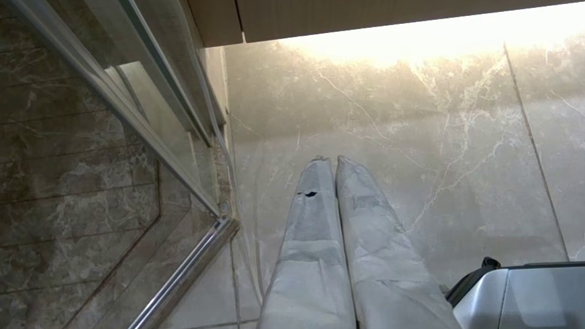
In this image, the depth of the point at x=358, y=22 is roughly 23.6 inches.
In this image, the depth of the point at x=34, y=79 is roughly 32.5 inches.
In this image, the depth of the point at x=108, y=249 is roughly 28.0 inches.
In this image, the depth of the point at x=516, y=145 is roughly 30.8 inches.
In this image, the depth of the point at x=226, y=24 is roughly 23.2 inches.
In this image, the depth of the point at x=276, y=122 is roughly 31.6 inches.
